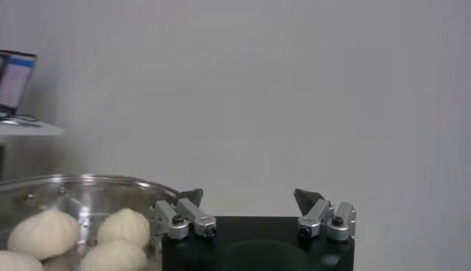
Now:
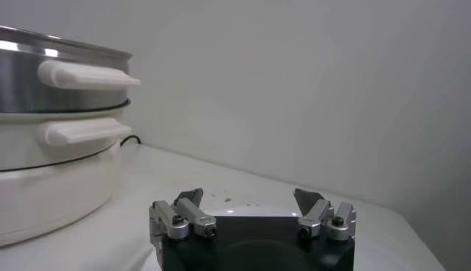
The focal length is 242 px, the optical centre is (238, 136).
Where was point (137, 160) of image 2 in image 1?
out of view
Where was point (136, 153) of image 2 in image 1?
out of view
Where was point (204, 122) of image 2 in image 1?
hidden
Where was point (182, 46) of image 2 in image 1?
[258, 168]
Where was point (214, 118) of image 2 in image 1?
hidden
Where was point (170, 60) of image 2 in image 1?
[244, 180]
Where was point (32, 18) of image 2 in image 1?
[131, 127]
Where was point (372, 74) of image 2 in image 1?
out of view
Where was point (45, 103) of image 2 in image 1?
out of view
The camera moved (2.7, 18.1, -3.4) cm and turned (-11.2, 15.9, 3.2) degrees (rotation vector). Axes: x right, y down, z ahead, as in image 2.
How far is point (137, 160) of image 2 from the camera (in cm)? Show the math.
Same point in image 1: out of view, so can't triangulate
Depth by eye: about 53.7 cm
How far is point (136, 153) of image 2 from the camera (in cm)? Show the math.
Same point in image 1: out of view, so can't triangulate
Depth by eye: about 57.4 cm
